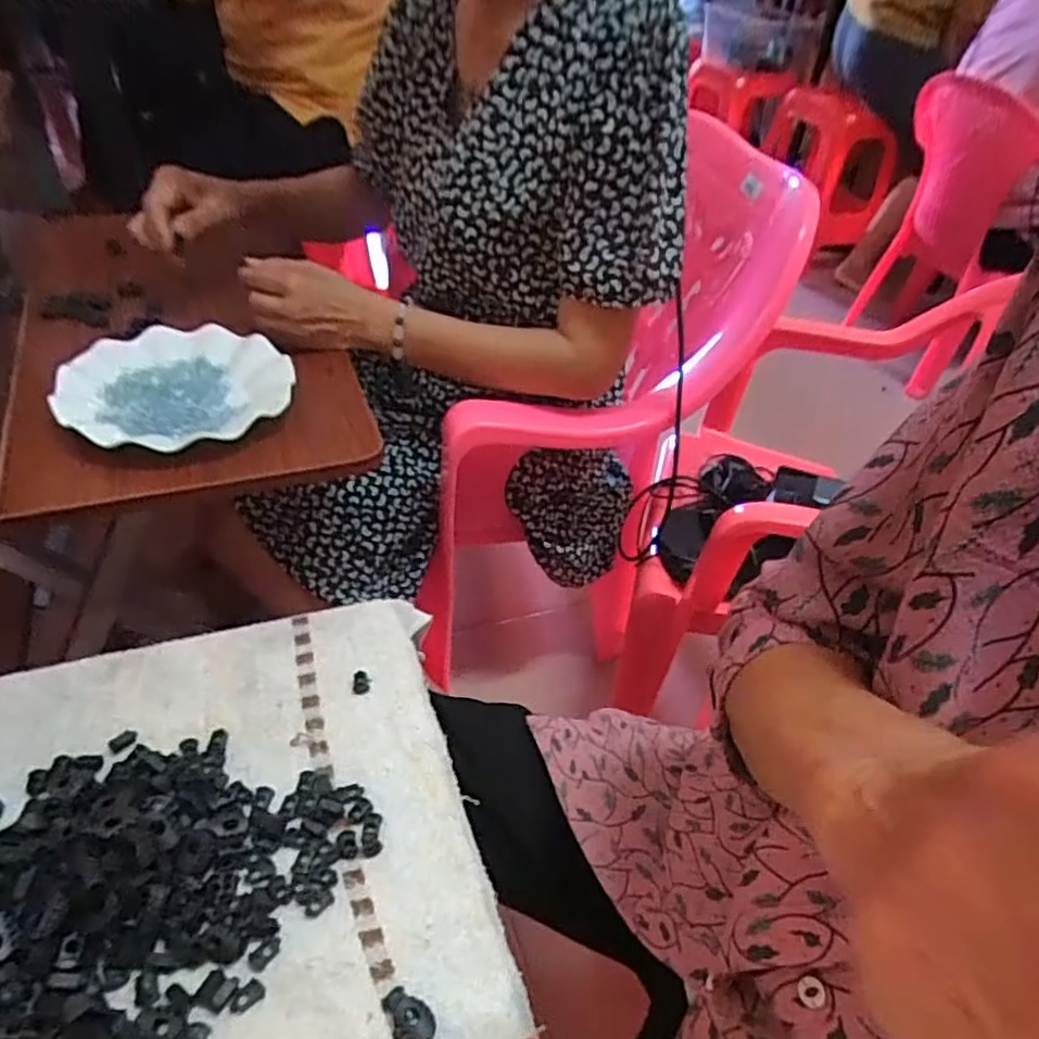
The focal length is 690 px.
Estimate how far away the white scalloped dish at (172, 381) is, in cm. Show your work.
Edges: (49, 393), (295, 386)
Real size: about 21.5 cm
Size in the image = sqrt((295 - 49)^2 + (393 - 386)^2) = 246 px
Depth = focal length * real size / size in the image = 690 * 21.5 / 246 = 60.3 cm
